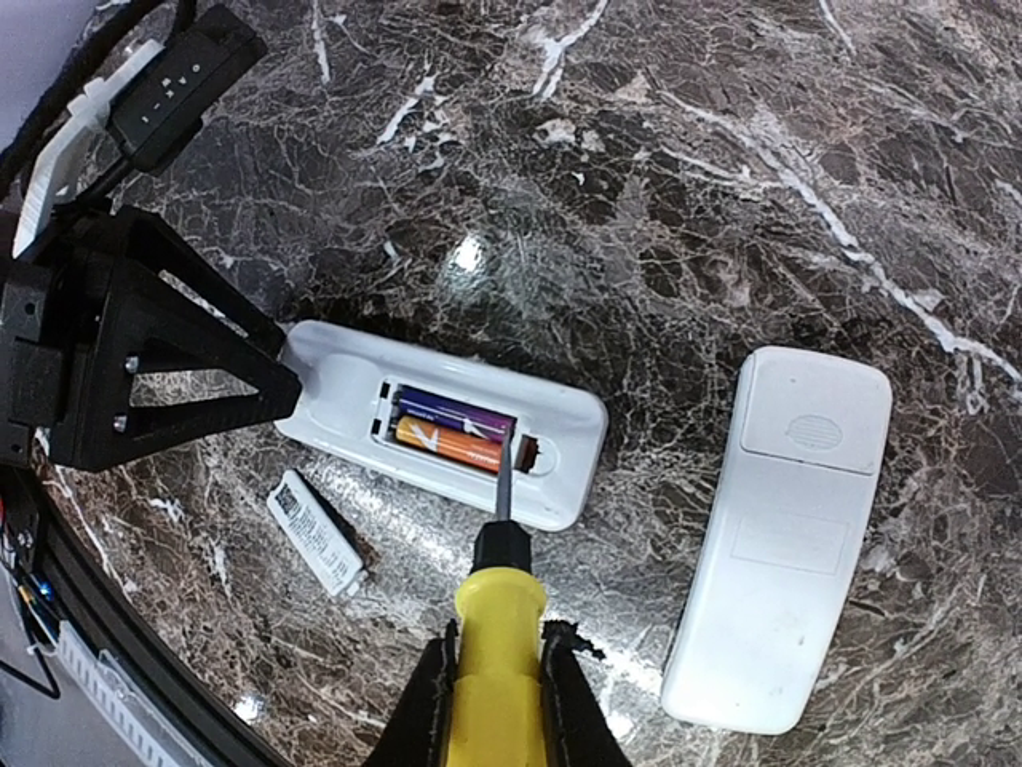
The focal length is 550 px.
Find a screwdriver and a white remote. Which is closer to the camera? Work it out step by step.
Screwdriver: at (502, 603), depth ≈ 9.8 cm
White remote: at (807, 438), depth ≈ 15.3 cm
Comparison: 9.8 < 15.3
Answer: screwdriver
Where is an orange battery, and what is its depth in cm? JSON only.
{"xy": [449, 443], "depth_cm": 18.7}
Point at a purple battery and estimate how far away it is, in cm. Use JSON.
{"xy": [435, 408], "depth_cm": 18.9}
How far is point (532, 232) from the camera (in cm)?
20.0
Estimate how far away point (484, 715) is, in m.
0.067
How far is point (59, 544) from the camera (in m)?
0.295
